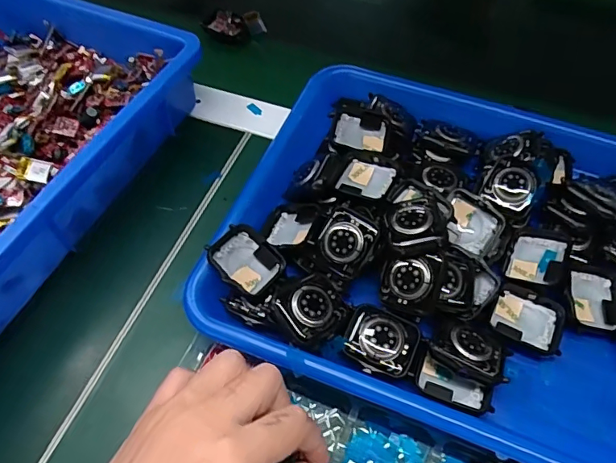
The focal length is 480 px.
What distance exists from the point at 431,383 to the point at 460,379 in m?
0.018

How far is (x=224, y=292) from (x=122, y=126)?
0.444 ft

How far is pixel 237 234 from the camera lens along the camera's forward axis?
30.3cm

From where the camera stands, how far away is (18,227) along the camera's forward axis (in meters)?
0.280

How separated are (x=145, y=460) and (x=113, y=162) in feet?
0.693

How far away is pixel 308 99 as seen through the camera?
37.1cm

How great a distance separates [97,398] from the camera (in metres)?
0.294

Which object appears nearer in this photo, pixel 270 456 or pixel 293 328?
pixel 270 456

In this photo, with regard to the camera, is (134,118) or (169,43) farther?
(169,43)

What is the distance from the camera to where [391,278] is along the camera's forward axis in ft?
0.946

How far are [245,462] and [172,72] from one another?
280 millimetres

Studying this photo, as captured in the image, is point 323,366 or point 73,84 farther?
point 73,84

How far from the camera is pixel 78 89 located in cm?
39.6

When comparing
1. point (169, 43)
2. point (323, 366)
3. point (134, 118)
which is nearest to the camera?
point (323, 366)

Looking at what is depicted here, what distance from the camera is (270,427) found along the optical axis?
8.23 inches

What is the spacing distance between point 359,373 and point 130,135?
0.227 metres

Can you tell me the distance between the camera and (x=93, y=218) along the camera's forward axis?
13.66 inches

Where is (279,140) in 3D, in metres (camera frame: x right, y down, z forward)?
(-0.020, -0.065, 0.347)

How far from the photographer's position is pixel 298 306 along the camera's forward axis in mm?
272

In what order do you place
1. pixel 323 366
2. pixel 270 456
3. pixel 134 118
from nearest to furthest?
pixel 270 456 < pixel 323 366 < pixel 134 118

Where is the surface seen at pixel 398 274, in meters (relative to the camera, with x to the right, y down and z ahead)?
(0.054, 0.026, 0.286)

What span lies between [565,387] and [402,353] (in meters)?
0.099

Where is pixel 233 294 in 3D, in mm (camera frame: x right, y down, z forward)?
(-47, 39, 301)
